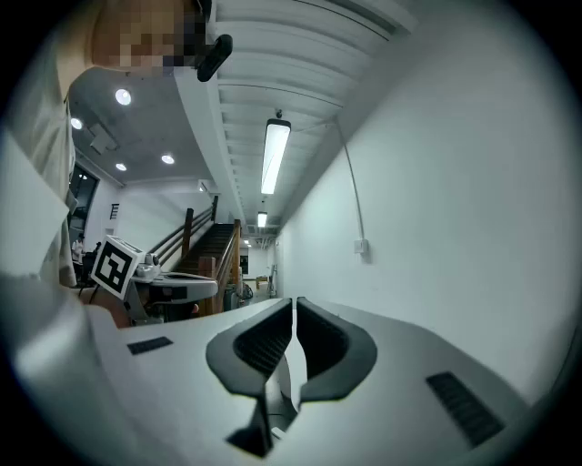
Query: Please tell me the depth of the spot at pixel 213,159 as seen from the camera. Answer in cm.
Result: 137.3 centimetres
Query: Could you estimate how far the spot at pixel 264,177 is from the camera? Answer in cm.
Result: 159.8 centimetres
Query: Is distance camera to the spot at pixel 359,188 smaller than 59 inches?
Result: yes
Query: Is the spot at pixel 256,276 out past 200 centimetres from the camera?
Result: yes
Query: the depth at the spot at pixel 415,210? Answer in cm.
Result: 49.9 centimetres
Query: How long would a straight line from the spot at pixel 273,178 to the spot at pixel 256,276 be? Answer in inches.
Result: 163.9 inches
